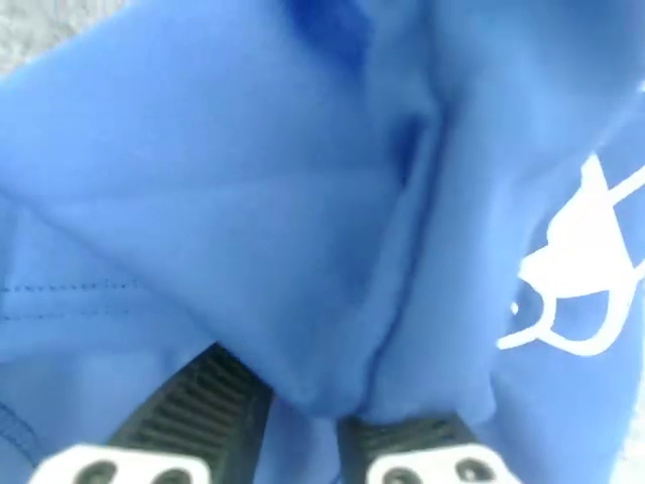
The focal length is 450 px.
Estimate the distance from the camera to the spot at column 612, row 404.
The spot at column 612, row 404 sits about 5.7 in away.
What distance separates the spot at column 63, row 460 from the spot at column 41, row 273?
Somewhere around 2.5 in.
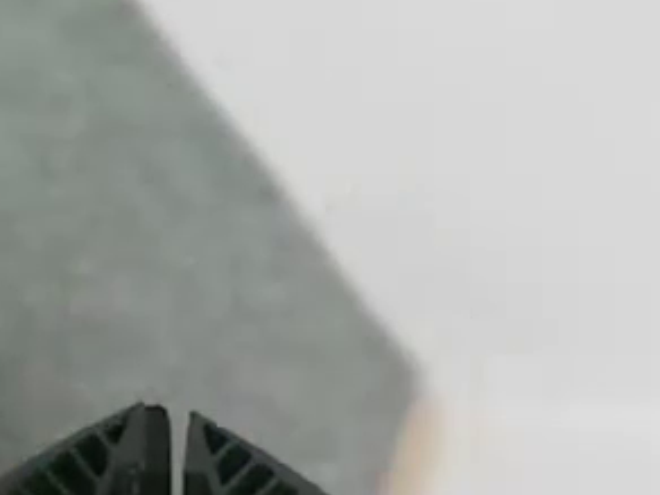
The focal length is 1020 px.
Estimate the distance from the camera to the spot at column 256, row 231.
The spot at column 256, row 231 sits about 21.9 in away.
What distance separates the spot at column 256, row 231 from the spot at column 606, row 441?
Somewhere around 8.9 in.
